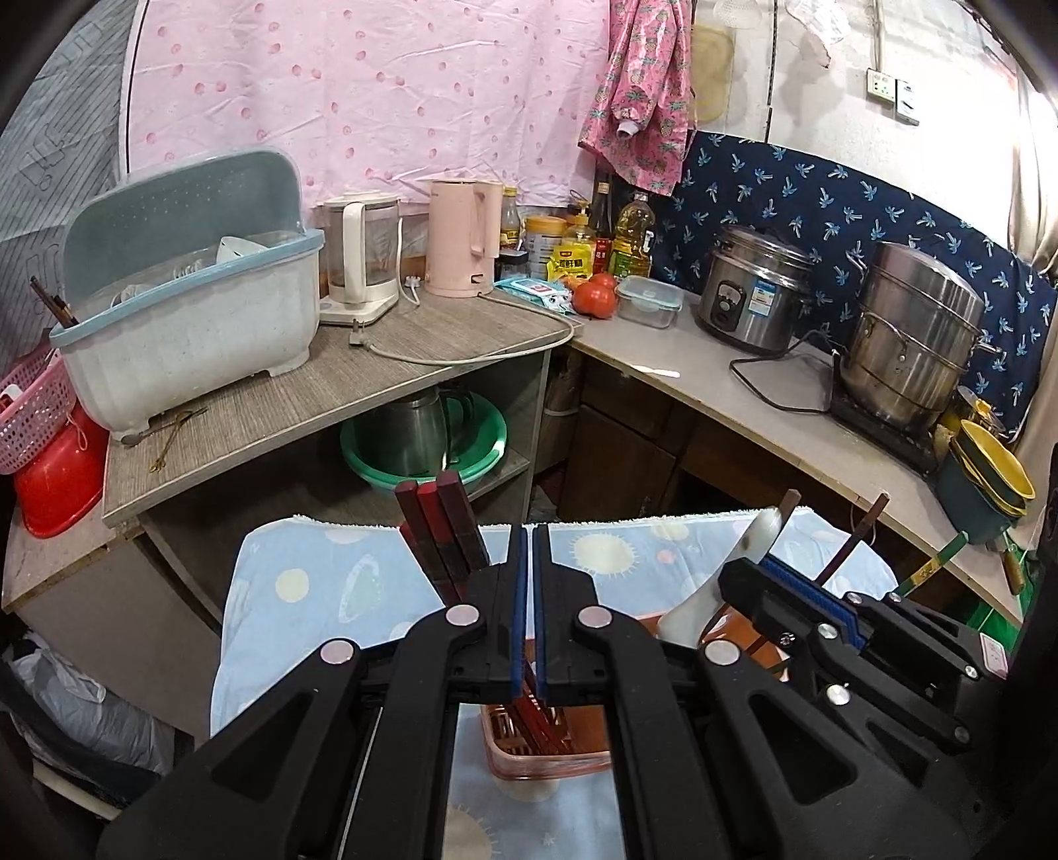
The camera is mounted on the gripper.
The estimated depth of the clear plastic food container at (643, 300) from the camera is 31.7 in.
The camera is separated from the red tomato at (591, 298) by 32.3 in.
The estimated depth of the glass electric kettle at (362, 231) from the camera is 22.1 in.
